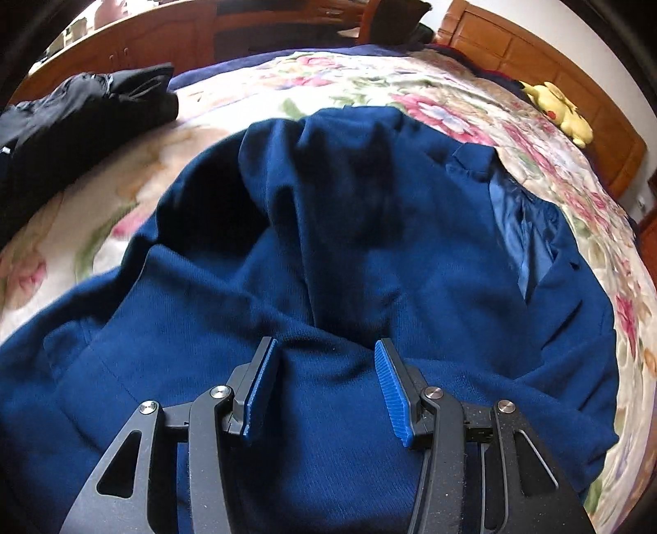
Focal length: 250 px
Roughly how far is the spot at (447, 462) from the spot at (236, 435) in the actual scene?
2.3 in.

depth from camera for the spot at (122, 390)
3.6 in.

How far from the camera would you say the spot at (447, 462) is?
1.8 in.

